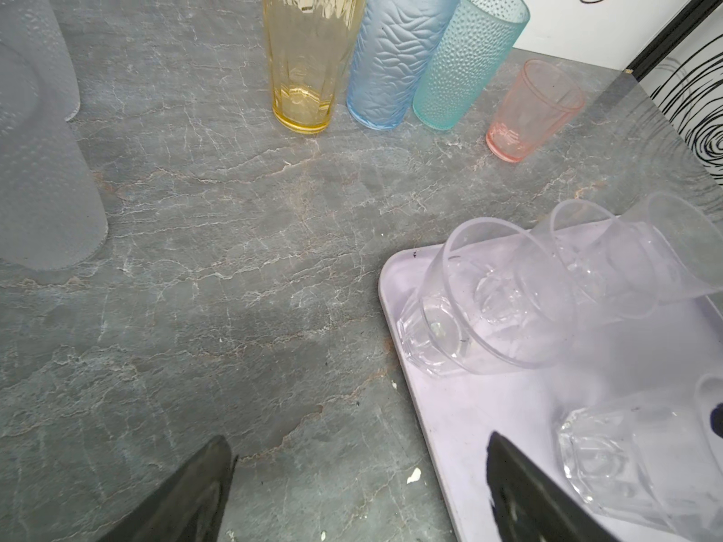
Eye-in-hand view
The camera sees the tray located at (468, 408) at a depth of 0.226 m.
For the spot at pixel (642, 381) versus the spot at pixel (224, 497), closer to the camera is the spot at pixel (224, 497).
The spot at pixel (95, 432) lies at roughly 0.166 m from the camera.
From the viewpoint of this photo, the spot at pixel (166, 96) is 0.277 m away.
